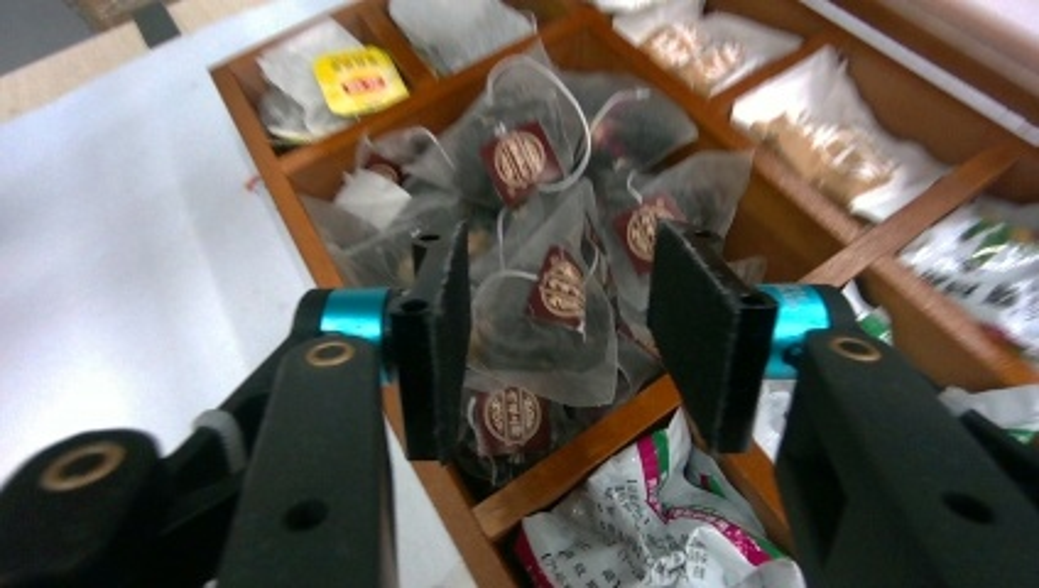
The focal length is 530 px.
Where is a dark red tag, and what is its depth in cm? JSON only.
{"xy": [520, 162], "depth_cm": 15.2}
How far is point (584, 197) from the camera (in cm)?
15.6
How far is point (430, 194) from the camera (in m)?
0.174
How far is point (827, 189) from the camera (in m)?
0.154
